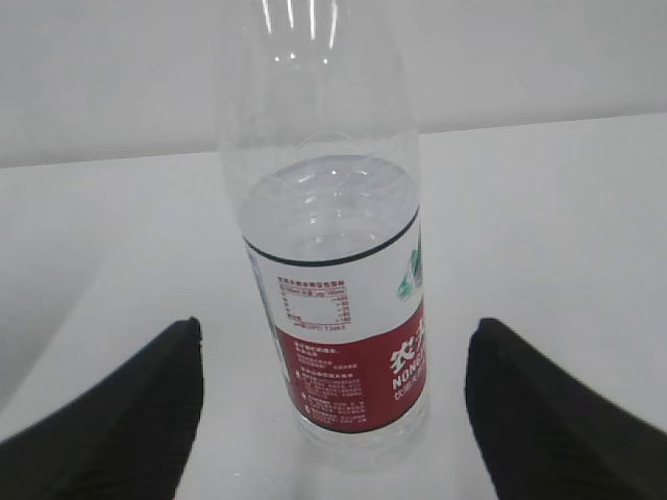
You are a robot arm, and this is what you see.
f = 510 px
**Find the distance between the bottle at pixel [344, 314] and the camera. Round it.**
0.17 meters

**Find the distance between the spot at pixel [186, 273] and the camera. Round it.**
0.36 meters

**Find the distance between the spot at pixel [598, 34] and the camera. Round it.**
0.42 meters

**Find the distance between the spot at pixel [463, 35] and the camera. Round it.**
0.42 meters

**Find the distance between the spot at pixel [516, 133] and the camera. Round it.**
0.45 meters

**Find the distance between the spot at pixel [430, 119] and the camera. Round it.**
0.47 meters

